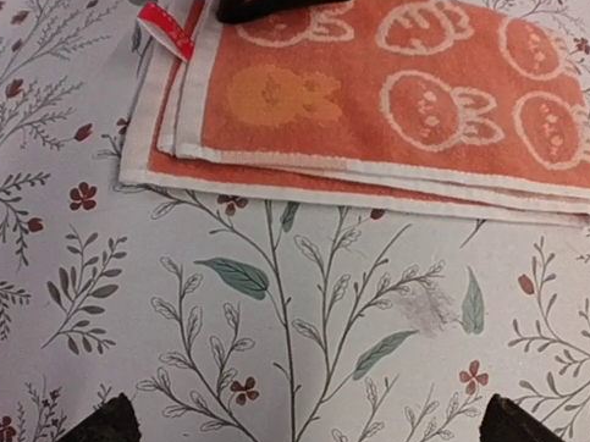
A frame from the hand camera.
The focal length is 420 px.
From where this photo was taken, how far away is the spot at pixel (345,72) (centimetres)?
20.7 centimetres.
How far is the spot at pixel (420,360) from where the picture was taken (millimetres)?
173 millimetres.
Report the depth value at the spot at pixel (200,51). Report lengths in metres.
0.215 metres.
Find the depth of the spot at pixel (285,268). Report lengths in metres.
0.185 metres.
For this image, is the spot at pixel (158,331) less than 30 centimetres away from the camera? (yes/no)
Yes.
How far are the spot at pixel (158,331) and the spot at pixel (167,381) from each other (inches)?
0.9 inches.
